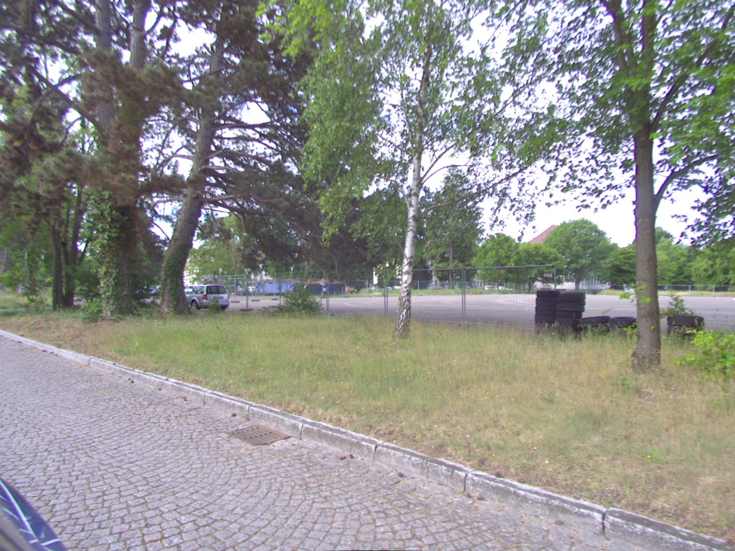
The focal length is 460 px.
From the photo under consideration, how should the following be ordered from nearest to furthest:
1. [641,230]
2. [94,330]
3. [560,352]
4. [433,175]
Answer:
[641,230] → [560,352] → [433,175] → [94,330]

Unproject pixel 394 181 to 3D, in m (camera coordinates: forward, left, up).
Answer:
(10.98, -0.65, 2.20)

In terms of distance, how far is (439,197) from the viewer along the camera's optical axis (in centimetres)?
1043

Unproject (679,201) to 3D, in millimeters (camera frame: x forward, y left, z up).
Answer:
(6325, -4367, 1001)

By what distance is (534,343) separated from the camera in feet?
32.0

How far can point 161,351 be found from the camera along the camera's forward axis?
344 inches

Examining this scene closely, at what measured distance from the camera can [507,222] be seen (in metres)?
10.3

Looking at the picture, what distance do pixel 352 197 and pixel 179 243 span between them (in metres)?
9.93

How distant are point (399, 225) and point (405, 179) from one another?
1.57m

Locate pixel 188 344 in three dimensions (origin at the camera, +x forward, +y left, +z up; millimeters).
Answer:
(8852, 3429, -1274)

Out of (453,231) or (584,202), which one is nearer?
(584,202)

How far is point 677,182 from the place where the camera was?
622 centimetres

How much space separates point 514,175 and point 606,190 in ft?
10.4

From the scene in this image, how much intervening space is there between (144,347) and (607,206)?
8668mm

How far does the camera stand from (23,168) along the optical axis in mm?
14404

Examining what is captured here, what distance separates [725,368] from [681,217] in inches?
118

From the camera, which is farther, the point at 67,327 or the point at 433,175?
the point at 67,327

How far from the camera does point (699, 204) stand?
707 centimetres

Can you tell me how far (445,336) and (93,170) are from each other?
7734 millimetres

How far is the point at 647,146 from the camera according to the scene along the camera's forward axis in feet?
20.2

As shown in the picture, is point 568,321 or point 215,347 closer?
point 215,347

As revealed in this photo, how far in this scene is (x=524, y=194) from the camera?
9.43m

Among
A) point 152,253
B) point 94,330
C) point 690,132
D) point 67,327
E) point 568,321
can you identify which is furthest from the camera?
point 152,253
